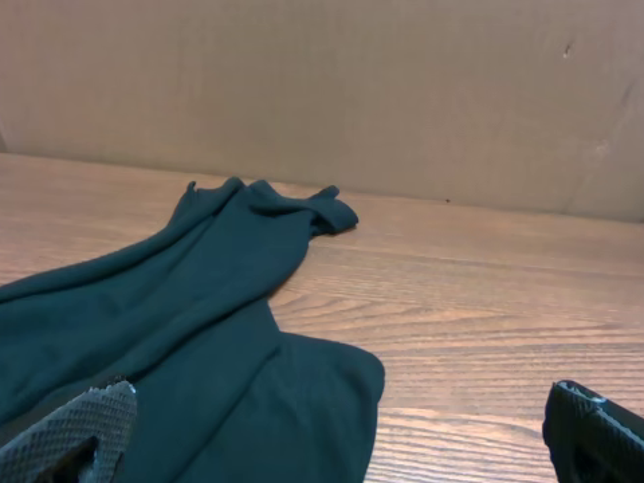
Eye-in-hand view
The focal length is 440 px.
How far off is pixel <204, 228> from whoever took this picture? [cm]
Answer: Pixel <204, 228> lies at roughly 46.0 centimeters from the camera.
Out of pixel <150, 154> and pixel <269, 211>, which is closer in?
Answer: Between pixel <150, 154> and pixel <269, 211>, the lens is nearest to pixel <269, 211>.
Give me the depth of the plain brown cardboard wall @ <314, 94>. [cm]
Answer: From the lens, the plain brown cardboard wall @ <314, 94> is about 54.3 centimeters away.
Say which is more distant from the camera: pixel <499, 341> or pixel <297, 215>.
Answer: Of pixel <499, 341> and pixel <297, 215>, the more remote from the camera is pixel <297, 215>.
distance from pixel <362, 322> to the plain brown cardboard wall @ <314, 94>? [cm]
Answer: Going straight from pixel <362, 322> to the plain brown cardboard wall @ <314, 94> covers 30.6 centimeters.
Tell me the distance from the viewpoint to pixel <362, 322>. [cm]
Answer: From the lens, pixel <362, 322> is about 37.6 centimeters away.
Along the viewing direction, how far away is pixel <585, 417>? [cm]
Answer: Pixel <585, 417> has a depth from the camera of 7.9 centimeters.
